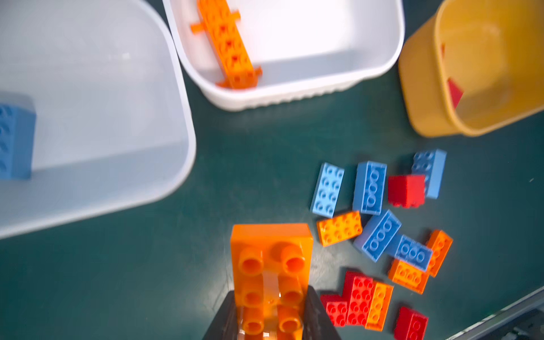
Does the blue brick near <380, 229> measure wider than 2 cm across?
Yes
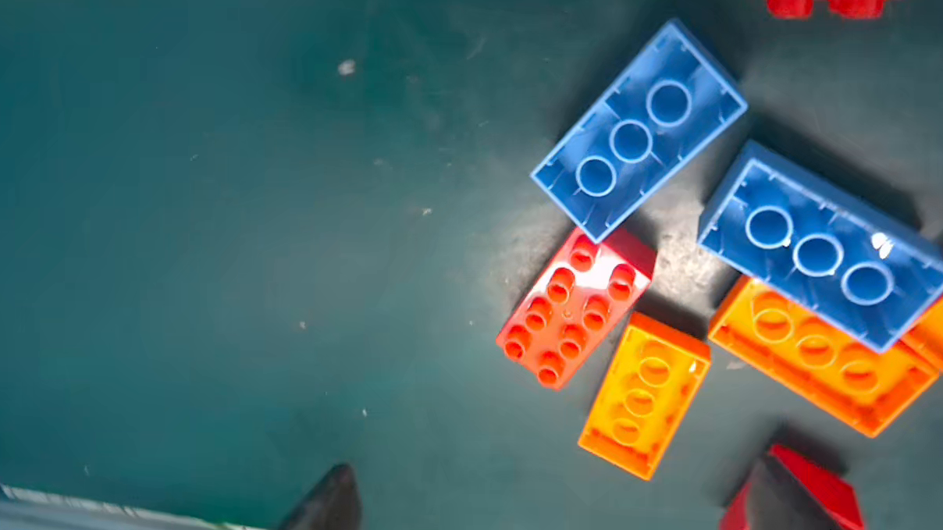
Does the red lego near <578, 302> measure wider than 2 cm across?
Yes
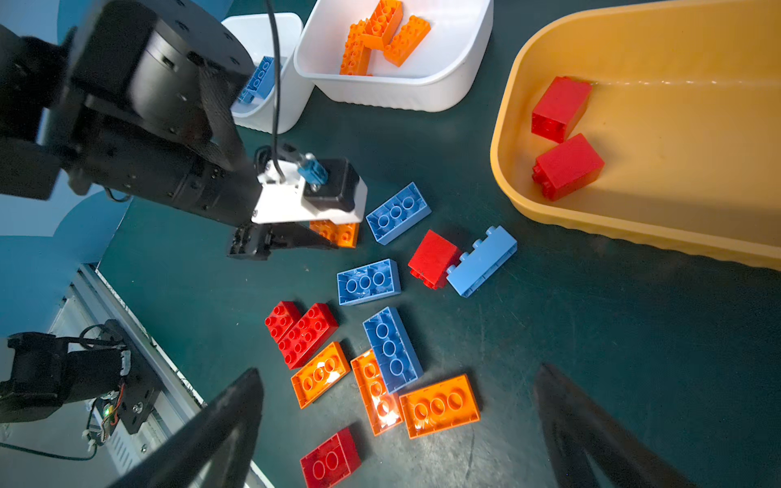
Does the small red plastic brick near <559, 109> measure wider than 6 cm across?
No
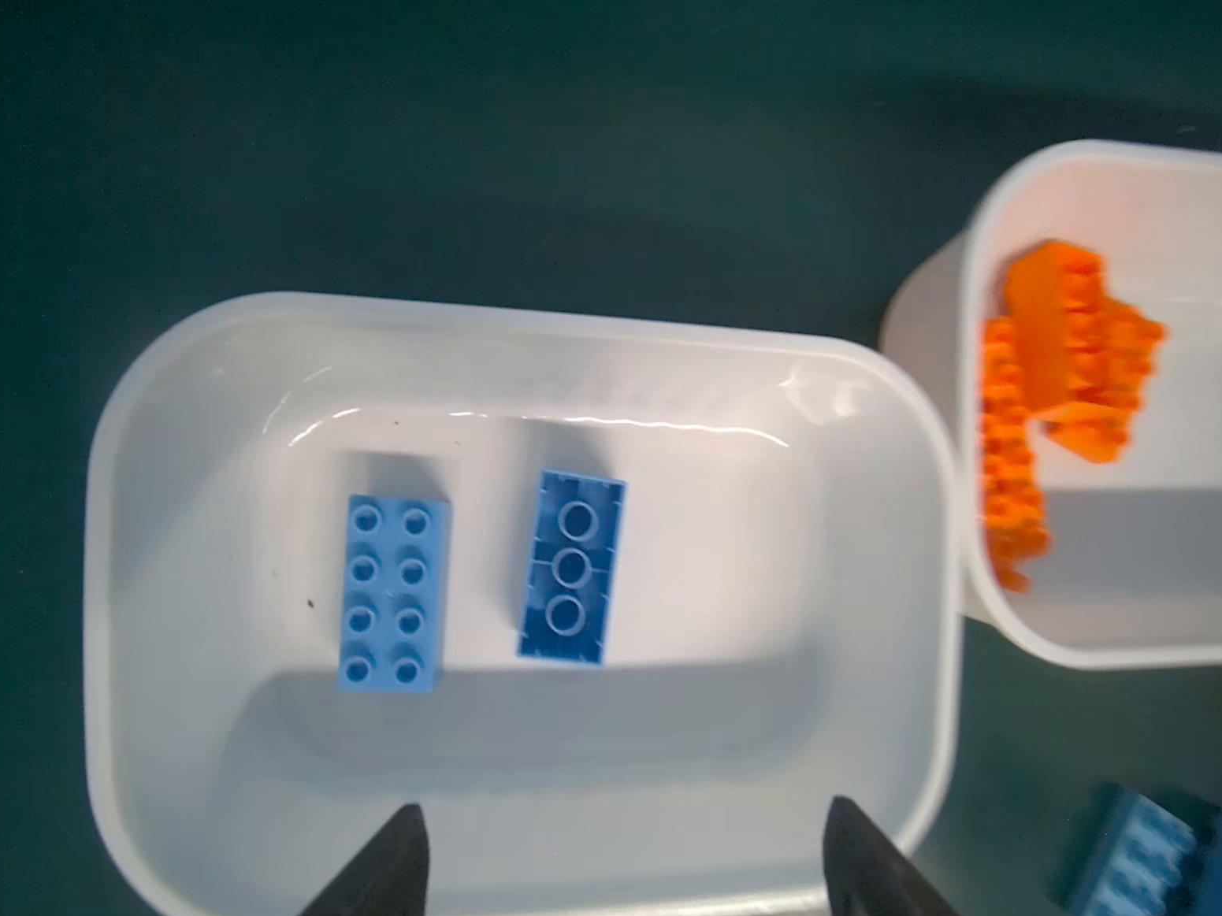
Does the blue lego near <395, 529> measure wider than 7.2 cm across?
No
